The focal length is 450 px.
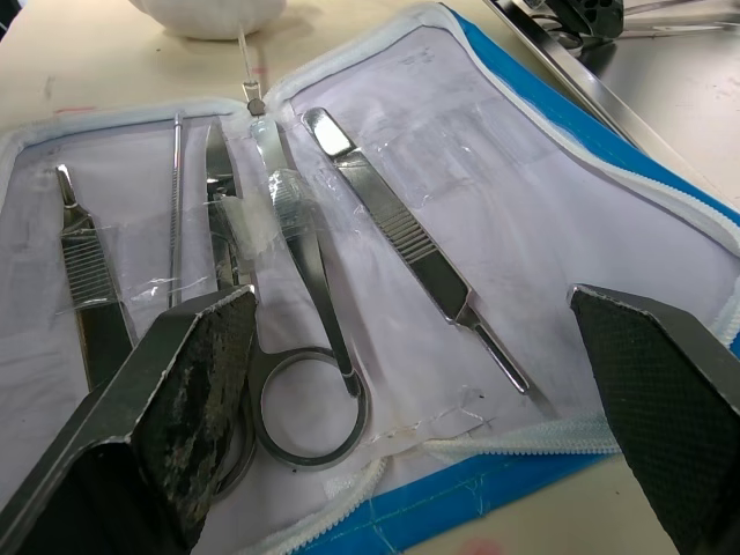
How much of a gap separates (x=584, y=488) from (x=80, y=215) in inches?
5.49

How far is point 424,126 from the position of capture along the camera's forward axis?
145 millimetres

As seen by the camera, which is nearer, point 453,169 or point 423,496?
point 423,496

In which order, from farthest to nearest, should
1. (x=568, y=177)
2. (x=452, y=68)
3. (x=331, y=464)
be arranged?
(x=452, y=68) > (x=568, y=177) > (x=331, y=464)

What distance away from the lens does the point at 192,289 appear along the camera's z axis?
11.0 cm

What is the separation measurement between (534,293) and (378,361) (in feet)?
0.13

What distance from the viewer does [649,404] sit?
7.1 cm

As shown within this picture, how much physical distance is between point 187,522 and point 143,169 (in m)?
0.11

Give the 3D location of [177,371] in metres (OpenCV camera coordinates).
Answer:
(-0.027, 0.014, 0.063)

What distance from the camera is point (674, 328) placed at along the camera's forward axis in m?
0.07

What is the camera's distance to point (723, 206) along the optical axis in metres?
0.11

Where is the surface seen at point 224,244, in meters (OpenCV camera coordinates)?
(-0.038, -0.007, 0.119)

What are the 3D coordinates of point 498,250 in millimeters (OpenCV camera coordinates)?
(32, -5, 113)

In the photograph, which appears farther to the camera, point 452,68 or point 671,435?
point 452,68

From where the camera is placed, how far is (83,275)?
112mm

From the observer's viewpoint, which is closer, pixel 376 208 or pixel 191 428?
pixel 191 428

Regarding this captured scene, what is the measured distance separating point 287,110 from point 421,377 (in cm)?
11.2

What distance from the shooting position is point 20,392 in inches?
3.59

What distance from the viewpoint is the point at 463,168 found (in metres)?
0.13

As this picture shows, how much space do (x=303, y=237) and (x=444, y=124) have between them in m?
0.06

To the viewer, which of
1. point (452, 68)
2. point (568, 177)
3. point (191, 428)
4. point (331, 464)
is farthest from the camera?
point (452, 68)

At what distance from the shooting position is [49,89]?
0.20 meters

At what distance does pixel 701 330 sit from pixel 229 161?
0.418ft
